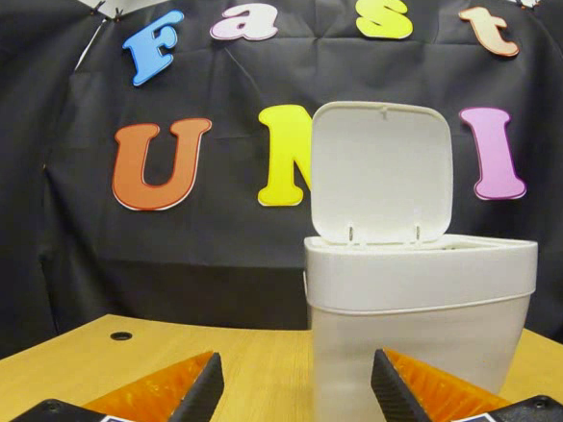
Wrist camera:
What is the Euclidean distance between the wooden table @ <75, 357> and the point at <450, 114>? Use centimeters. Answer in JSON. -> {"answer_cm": 107.9}
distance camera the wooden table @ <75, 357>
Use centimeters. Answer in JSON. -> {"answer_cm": 43.1}
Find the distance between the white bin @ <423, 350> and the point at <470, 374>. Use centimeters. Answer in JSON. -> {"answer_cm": 6.5}
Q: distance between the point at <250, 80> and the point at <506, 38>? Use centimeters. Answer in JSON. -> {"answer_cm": 87.4}
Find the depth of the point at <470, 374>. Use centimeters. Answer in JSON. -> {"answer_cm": 18.2}
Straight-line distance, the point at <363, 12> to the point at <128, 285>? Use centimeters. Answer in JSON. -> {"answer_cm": 116.7}
